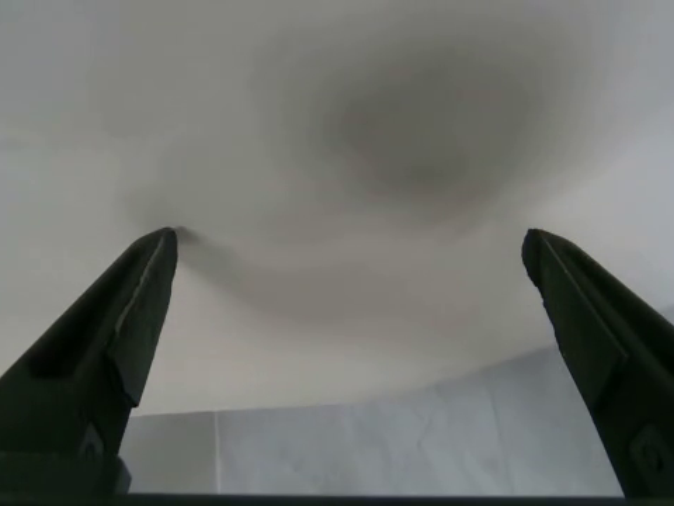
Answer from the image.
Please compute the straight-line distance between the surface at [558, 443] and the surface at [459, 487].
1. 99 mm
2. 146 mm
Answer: 2
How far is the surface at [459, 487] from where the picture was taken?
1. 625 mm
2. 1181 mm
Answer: 1
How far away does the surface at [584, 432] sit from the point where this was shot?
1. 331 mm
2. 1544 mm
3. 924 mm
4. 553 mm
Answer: 4
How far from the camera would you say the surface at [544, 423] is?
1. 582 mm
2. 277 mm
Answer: 1
